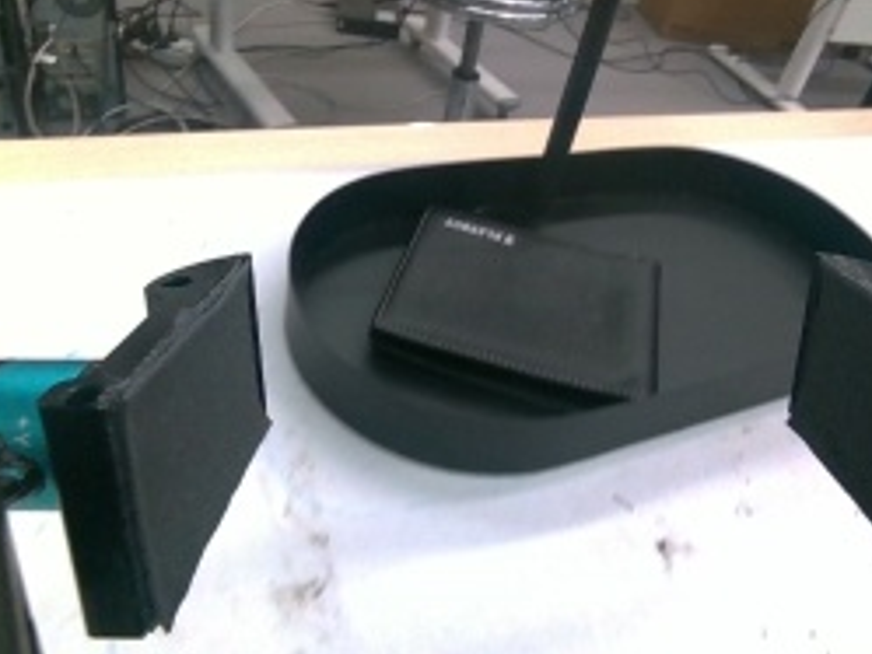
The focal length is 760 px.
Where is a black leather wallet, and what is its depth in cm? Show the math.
Position in the image: (520, 309)
Edge pixels: (395, 278), (656, 345)
Size in pixels = √((656 − 395)² + (345 − 278)²) = 269 px
Real size ≈ 11.0 cm
Distance = focal length × real size ÷ size in pixels = 760 × 11.0 ÷ 269 = 31.1 cm
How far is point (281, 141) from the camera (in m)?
0.43
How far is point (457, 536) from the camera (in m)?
0.24
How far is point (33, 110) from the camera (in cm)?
138.1
